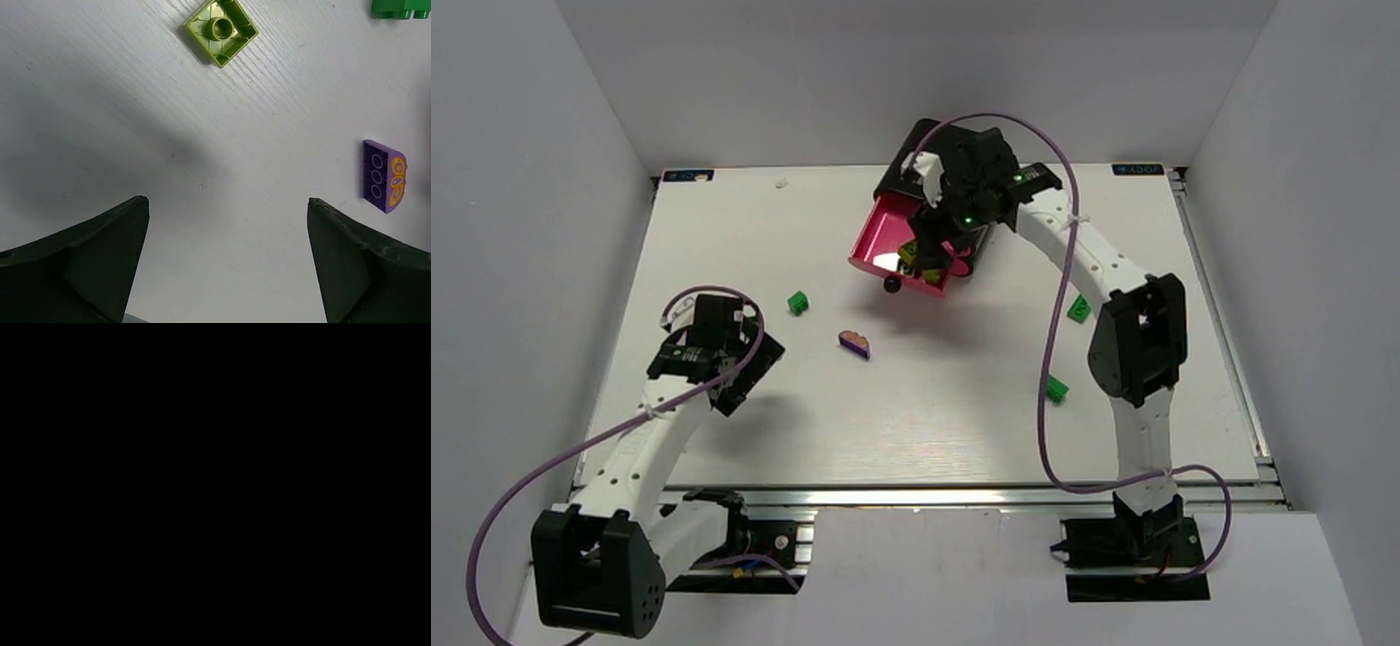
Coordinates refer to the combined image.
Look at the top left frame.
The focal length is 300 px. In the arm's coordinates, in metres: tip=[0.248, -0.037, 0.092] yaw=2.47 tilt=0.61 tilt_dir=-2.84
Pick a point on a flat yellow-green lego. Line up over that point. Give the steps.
Flat yellow-green lego: at (221, 27)
Going straight down, the gripper lands at: (190, 153)
Error right in the picture ~ 0.020 m
Error up in the picture ~ 0.084 m
Picture right, in the arm's axes = (cos(yaw), sin(yaw)) = (cos(2.47), sin(2.47)) = (-0.783, 0.622)
Picture up, in the arm's axes = (-sin(yaw), cos(yaw)) = (-0.622, -0.783)
Move = error right * picture right + error up * picture up = 0.020 * (-0.783, 0.622) + 0.084 * (-0.622, -0.783) = (-0.068, -0.053) m
New position = tip + move = (0.248, -0.037) + (-0.068, -0.053) = (0.180, -0.090) m
Distance to move = sqrt((-0.068)**2 + (-0.053)**2) = 0.086 m
Lined up already (within 0.02 m)? 0.086 >= 0.02, so no
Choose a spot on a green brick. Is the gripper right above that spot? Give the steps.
Green brick: at (407, 1)
Going straight down, the gripper lands at: (190, 153)
Error right in the picture ~ 0.140 m
Error up in the picture ~ 0.101 m
Picture right, in the arm's axes = (cos(yaw), sin(yaw)) = (cos(2.47), sin(2.47)) = (-0.783, 0.622)
Picture up, in the arm's axes = (-sin(yaw), cos(yaw)) = (-0.622, -0.783)
Move = error right * picture right + error up * picture up = 0.140 * (-0.783, 0.622) + 0.101 * (-0.622, -0.783) = (-0.172, 0.008) m
New position = tip + move = (0.248, -0.037) + (-0.172, 0.008) = (0.076, -0.029) m
Distance to move = sqrt((-0.172)**2 + 0.008**2) = 0.172 m
Lined up (within 0.02 m)? 0.172 >= 0.02, so no
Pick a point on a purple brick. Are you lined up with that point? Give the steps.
Purple brick: at (384, 176)
Going straight down, the gripper lands at: (190, 153)
Error right in the picture ~ 0.160 m
Error up in the picture ~ -0.030 m
Picture right, in the arm's axes = (cos(yaw), sin(yaw)) = (cos(2.47), sin(2.47)) = (-0.783, 0.622)
Picture up, in the arm's axes = (-sin(yaw), cos(yaw)) = (-0.622, -0.783)
Move = error right * picture right + error up * picture up = 0.160 * (-0.783, 0.622) + (-0.030) * (-0.622, -0.783) = (-0.107, 0.123) m
New position = tip + move = (0.248, -0.037) + (-0.107, 0.123) = (0.141, 0.086) m
Distance to move = sqrt((-0.107)**2 + 0.123**2) = 0.163 m
Lined up (within 0.02 m)? 0.163 >= 0.02, so no
